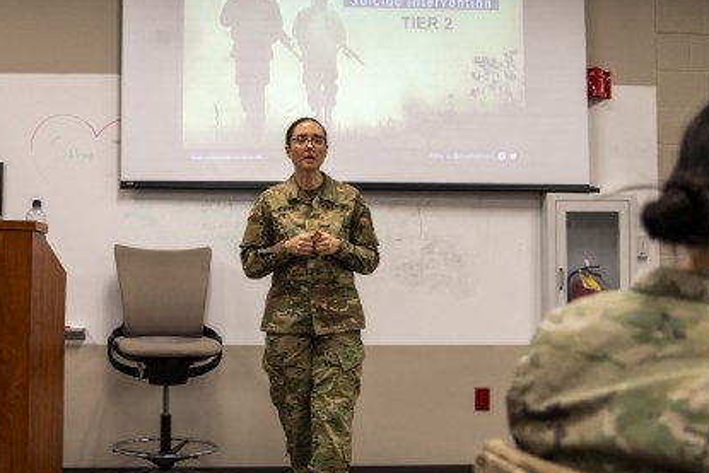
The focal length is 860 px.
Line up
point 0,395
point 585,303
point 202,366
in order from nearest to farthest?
point 585,303 < point 0,395 < point 202,366

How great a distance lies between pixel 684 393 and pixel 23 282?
1.96m

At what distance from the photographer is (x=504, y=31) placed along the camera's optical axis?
394cm

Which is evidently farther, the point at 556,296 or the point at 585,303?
the point at 556,296

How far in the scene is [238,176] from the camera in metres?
3.80

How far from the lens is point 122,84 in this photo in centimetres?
382

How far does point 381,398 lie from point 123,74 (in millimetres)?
1820

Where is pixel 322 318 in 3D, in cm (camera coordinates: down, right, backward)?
(28, -11, -293)

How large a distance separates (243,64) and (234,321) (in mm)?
1137

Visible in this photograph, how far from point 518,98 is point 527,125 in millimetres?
130

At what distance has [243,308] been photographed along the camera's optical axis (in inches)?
151

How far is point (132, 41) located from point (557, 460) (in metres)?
3.45

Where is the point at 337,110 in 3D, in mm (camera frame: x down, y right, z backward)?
(-561, -75, -3858)

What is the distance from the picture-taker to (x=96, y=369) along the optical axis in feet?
12.4

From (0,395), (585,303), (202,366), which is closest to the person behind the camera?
(585,303)

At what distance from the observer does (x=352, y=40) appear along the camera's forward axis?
3879mm

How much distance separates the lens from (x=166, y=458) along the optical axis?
340 cm

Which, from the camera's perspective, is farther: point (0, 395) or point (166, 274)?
point (166, 274)

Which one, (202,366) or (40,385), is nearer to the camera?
(40,385)

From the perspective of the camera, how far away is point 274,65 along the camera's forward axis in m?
3.86

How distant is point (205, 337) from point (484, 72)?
1701 millimetres

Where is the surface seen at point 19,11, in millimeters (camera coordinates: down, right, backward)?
(-989, -1468, -3886)

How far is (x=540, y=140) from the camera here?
391 centimetres
